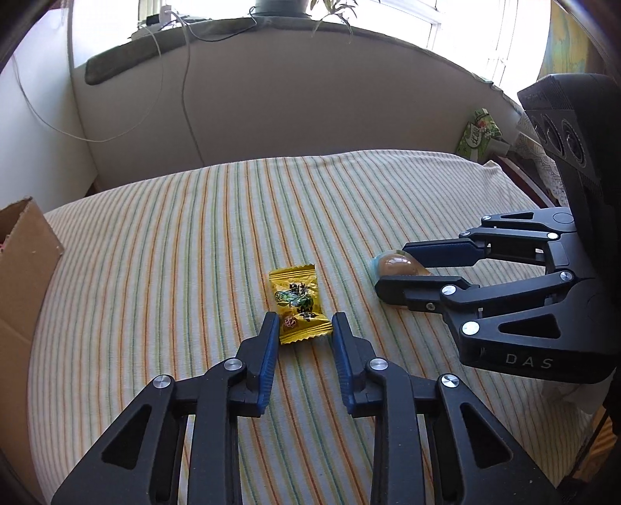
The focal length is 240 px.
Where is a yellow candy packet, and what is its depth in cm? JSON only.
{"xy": [294, 284], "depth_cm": 13.2}
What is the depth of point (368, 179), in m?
0.220
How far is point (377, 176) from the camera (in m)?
0.225
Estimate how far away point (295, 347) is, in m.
0.119
